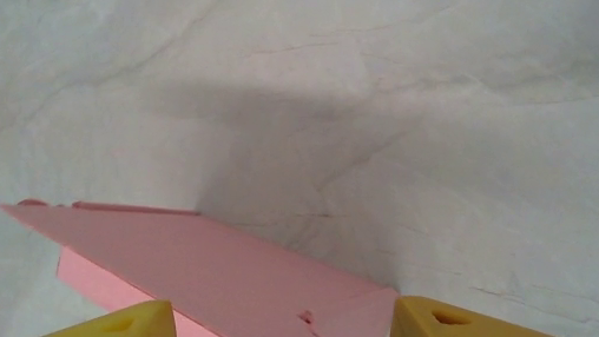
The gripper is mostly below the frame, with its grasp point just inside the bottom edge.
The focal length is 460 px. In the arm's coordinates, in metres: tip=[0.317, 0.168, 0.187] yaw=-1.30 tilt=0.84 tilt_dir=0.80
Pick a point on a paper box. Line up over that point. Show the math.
Paper box: pixel (277, 325)
Spot straight below the gripper: (447, 283)
Gap right in the picture ≈ -0.036 m
Gap up in the picture ≈ -0.009 m
Picture right, in the arm's axes = (cos(yaw), sin(yaw)) = (cos(-1.30), sin(-1.30)) = (0.267, -0.964)
Picture up, in the arm's axes = (-sin(yaw), cos(yaw)) = (0.964, 0.267)
Move = gap right · picture right + gap up · picture up = -0.036 · (0.267, -0.964) + (-0.009) · (0.964, 0.267) = (-0.018, 0.032) m
New position = tip + move = (0.317, 0.168) + (-0.018, 0.032) = (0.299, 0.200) m
Distance to move = √((-0.018)² + 0.032²) = 0.037 m
Already lined up (within 0.02 m)? 0.037 ≥ 0.02, so no
